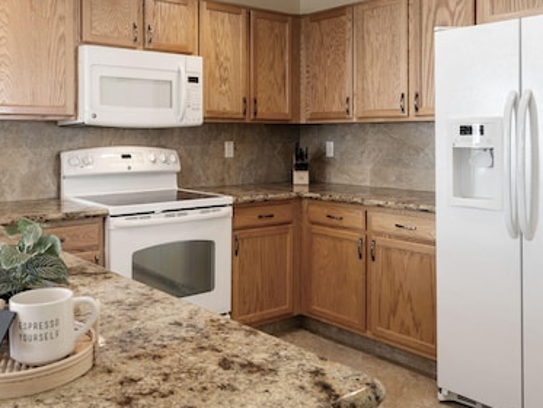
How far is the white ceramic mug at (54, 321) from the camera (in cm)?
82.4
